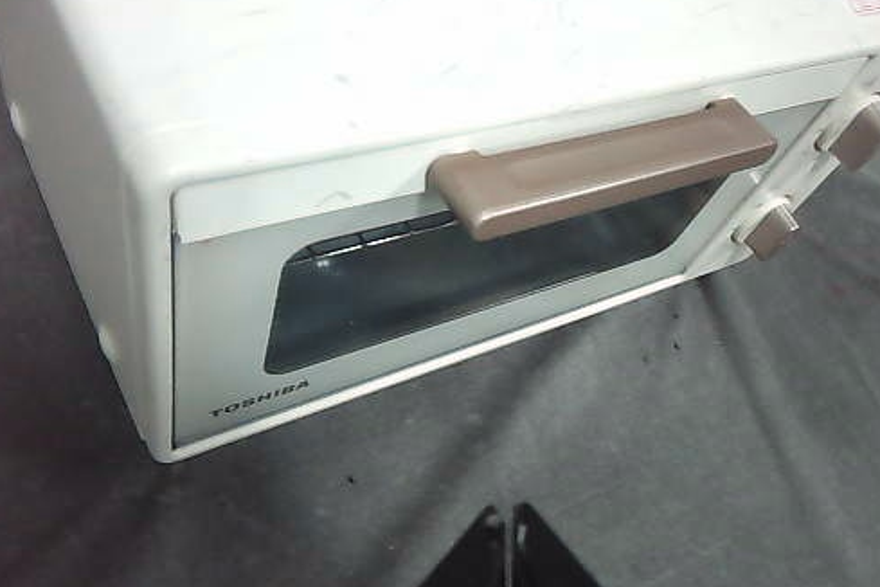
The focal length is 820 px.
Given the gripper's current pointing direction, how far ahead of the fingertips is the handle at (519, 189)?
141 mm.
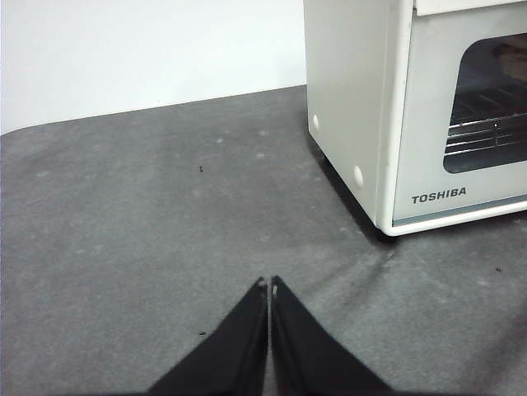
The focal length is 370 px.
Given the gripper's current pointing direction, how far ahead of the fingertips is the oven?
125 mm.
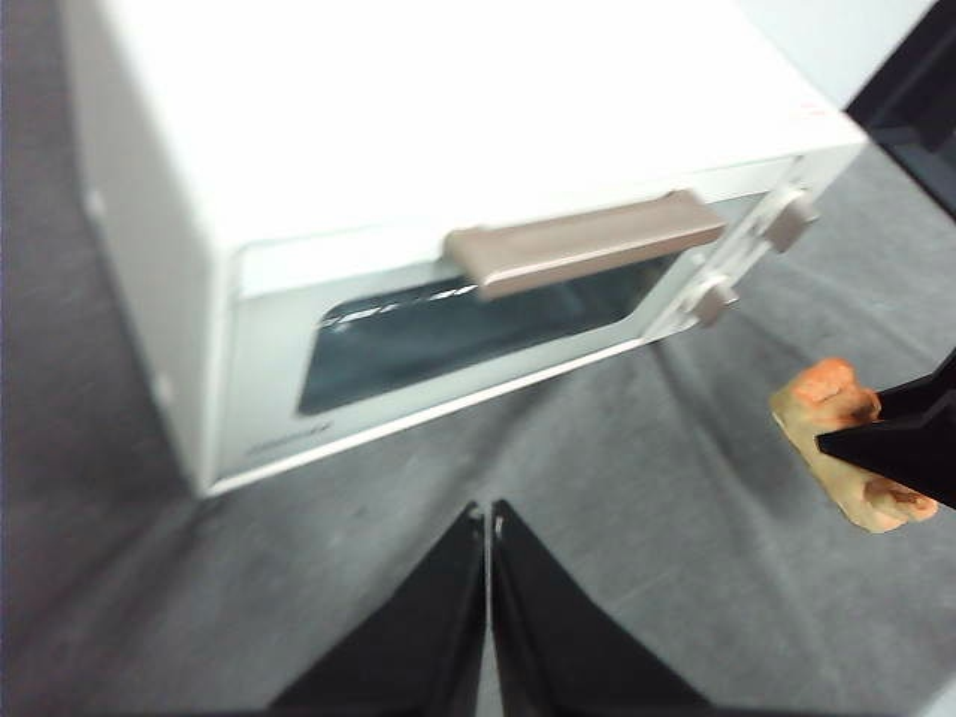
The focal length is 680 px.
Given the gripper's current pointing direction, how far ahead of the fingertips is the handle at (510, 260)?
136 mm.
